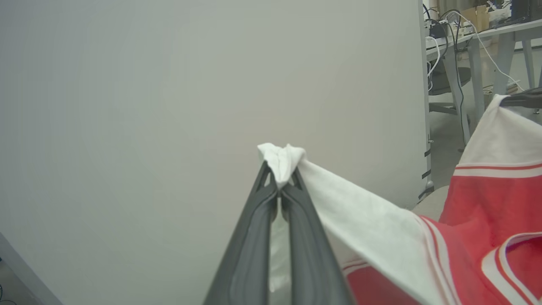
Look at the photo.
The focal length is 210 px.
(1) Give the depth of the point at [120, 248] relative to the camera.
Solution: 36.4 cm
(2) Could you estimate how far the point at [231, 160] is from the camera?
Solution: 41.9 cm
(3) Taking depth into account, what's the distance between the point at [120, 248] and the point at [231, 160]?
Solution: 25.5 cm
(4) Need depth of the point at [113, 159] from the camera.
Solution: 33.6 cm
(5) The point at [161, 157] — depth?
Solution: 36.7 cm
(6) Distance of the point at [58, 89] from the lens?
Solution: 29.8 cm
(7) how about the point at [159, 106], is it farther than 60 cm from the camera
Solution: no
